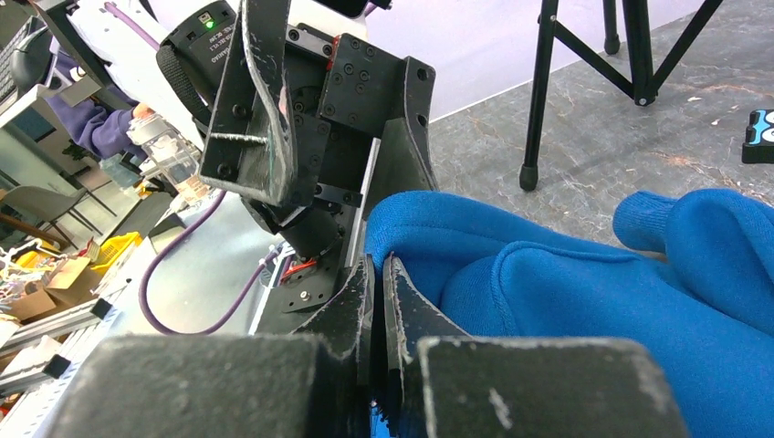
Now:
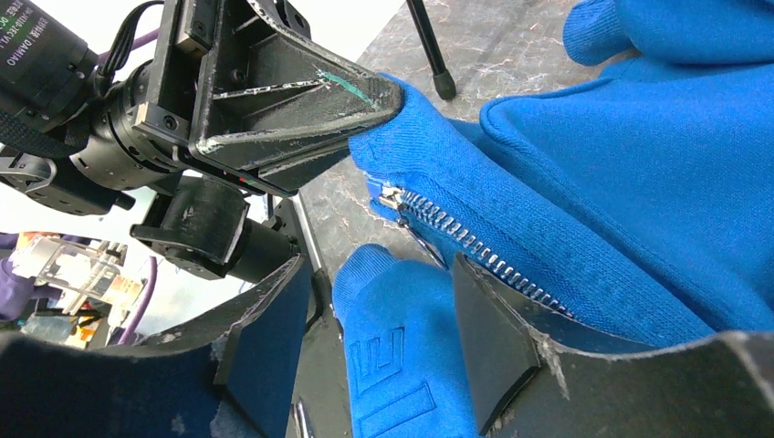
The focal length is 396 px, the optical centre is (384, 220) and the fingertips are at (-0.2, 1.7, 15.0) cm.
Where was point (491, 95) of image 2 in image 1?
[561, 209]
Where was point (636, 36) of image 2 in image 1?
[671, 247]
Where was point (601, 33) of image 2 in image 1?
[646, 225]
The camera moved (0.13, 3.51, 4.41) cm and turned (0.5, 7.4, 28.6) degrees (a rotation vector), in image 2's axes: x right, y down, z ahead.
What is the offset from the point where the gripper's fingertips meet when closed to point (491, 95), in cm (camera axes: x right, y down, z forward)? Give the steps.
Same point in image 1: (561, 209)
Lens distortion: small
Without the rotation = (561, 209) rotated by (-0.5, -7.4, -28.6) degrees = (480, 145)
Parallax in y = 145 − 95 = 50 px
Pixels from centre = 145 − 220 = -75 px
Depth = (focal length × move down − pixels from centre × move ahead) / parallax = (396 × 3.51 − (-75) × 4.41) / 50 = (1389.96 − (-330.75)) / 50 = 1720.71 / 50 = 34.4 cm
Right of the camera = (x − centre x) × depth / focal length = (491 − 384) × 34.4 / 396 = 9.3 cm
Down from the camera = (y − centre y) × depth / focal length = (95 − 220) × 34.4 / 396 = -10.9 cm
From the fingertips = (right, down, depth) − fingertips = (9.3, -10.9, 34.4) − (-0.2, 1.7, 15.0) = (9.5, -12.6, 19.4) cm
Would the fingertips close on that exact spot? no
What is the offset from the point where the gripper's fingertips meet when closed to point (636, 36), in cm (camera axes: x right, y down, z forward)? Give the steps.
Same point in image 1: (671, 247)
Lens distortion: small
Without the rotation = (671, 247) rotated by (-0.5, -7.4, -28.6) degrees = (582, 130)
Parallax in y = 130 − 36 = 94 px
Pixels from centre = 130 − 220 = -90 px
Depth = (focal length × move down − pixels from centre × move ahead) / parallax = (396 × 3.51 − (-90) × 4.41) / 94 = (1389.96 − (-396.9)) / 94 = 1786.86 / 94 = 19.0 cm
Right of the camera = (x − centre x) × depth / focal length = (636 − 384) × 19.0 / 396 = 12.1 cm
Down from the camera = (y − centre y) × depth / focal length = (36 − 220) × 19.0 / 396 = -8.8 cm
From the fingertips = (right, down, depth) − fingertips = (12.1, -8.8, 19.0) − (-0.2, 1.7, 15.0) = (12.3, -10.5, 4.0) cm
Would the fingertips close on that exact spot? no
